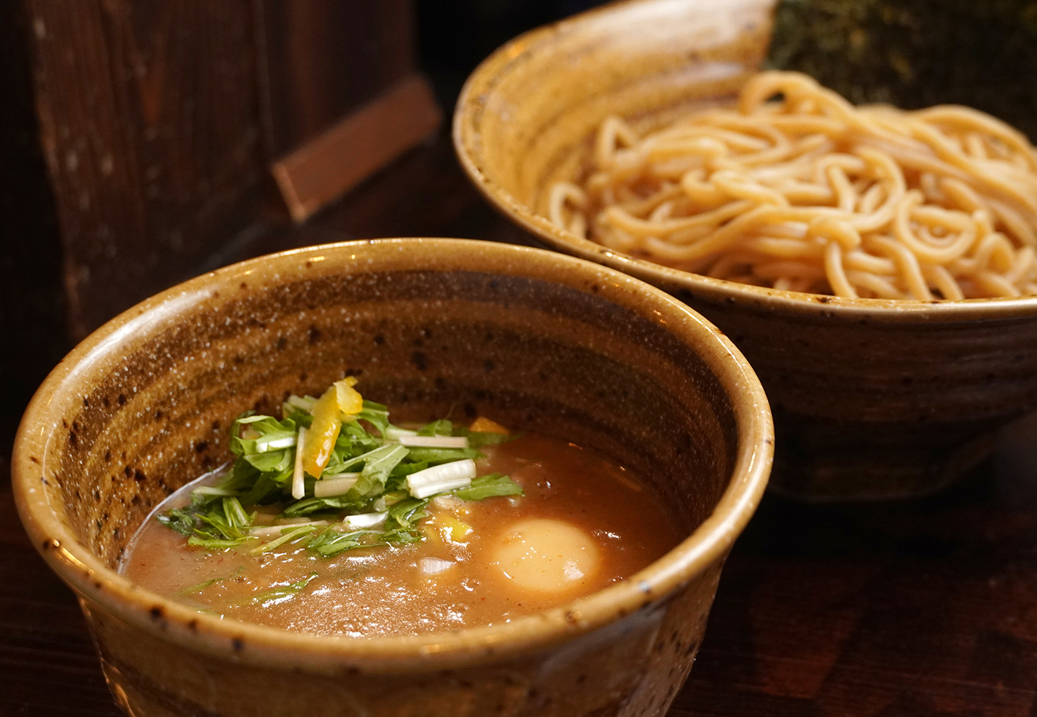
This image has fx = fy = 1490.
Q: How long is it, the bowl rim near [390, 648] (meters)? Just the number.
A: 0.142
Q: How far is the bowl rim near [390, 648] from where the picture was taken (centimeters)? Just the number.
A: 26.2
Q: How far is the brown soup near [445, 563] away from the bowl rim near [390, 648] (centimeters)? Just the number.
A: 7.5
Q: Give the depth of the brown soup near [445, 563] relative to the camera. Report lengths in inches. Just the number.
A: 13.3
